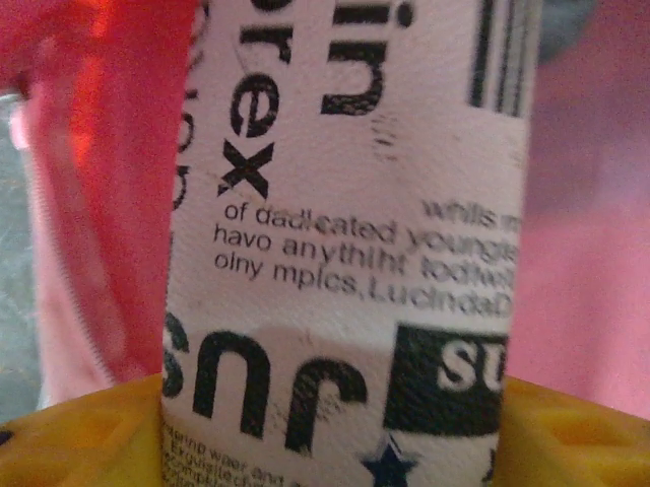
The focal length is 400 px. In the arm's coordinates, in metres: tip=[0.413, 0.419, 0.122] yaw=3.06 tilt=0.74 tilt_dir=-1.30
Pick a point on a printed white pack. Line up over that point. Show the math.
Printed white pack: at (345, 254)
Where the gripper would land: (330, 389)
Offset right in the picture: about 0.014 m
Offset up in the picture: about 0.024 m
Picture right, in the arm's axes = (cos(yaw), sin(yaw)) = (cos(3.06), sin(3.06)) = (-0.997, 0.082)
Picture up, in the arm's axes = (-sin(yaw), cos(yaw)) = (-0.082, -0.997)
Move = offset right * picture right + offset up * picture up = 0.014 * (-0.997, 0.082) + 0.024 * (-0.082, -0.997) = (-0.016, -0.023) m
Target = tip + move = (0.413, 0.419) + (-0.016, -0.023) = (0.397, 0.396) m
Distance to move = sqrt((-0.016)^2 + (-0.023)^2) = 0.028 m
Lined up to begin with (within 0.02 m)? 0.028 >= 0.02, so no
